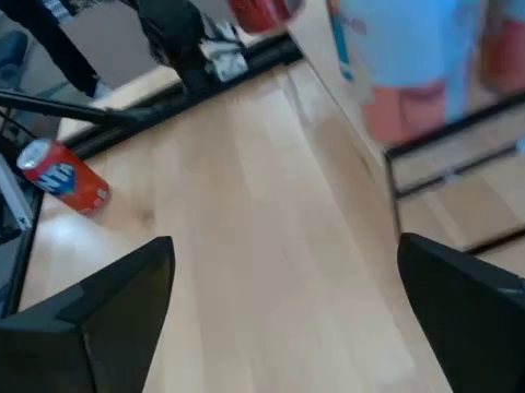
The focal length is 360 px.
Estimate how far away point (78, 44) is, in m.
1.731
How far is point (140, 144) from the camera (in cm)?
62.1
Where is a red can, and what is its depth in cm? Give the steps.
Position in the image: (57, 170)
Edge pixels: (51, 194), (77, 157)
Size in pixels = sqrt((77 - 51)^2 + (194 - 157)^2) = 45 px
Real size ≈ 6.3 cm
Depth = focal length * real size / size in pixels = 360 * 6.3 / 45 = 50.4 cm
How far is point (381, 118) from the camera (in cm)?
21.7
